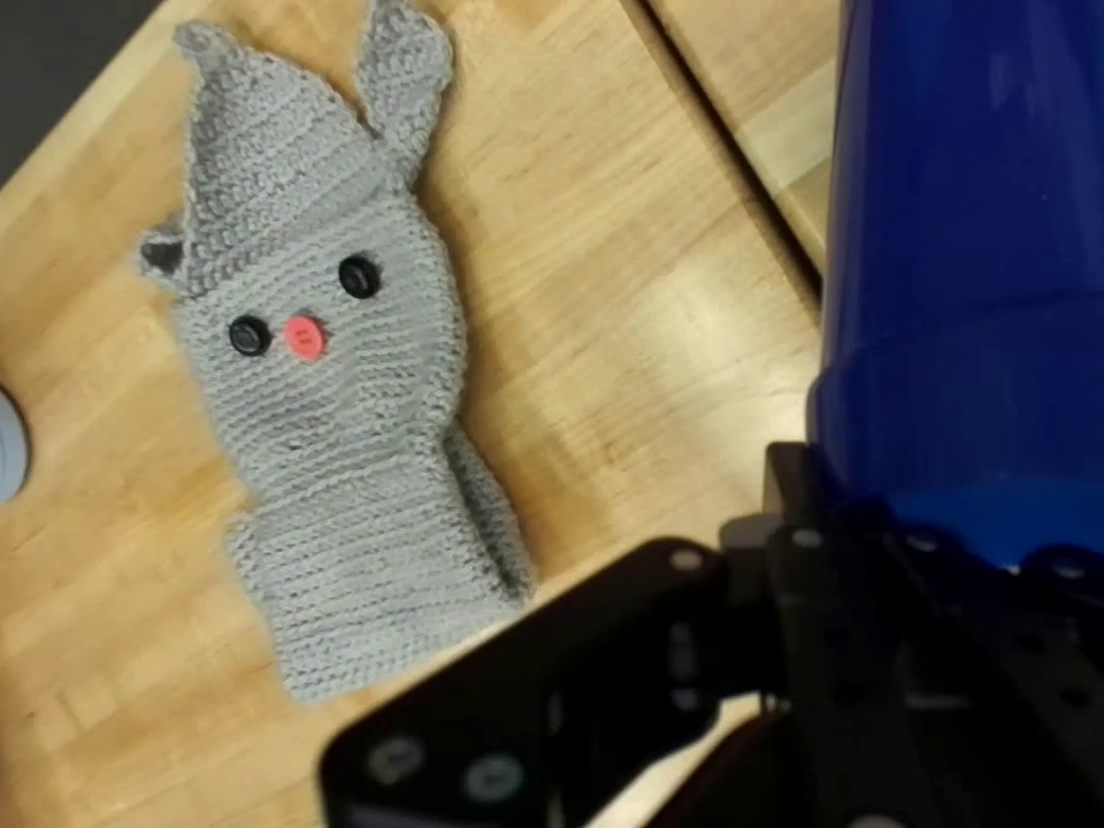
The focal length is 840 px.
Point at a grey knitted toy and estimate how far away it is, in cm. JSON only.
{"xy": [297, 260], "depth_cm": 35.4}
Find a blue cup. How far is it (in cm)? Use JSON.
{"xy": [1064, 395], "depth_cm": 11.5}
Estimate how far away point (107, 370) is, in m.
0.439
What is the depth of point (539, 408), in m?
0.350
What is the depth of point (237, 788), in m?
0.454
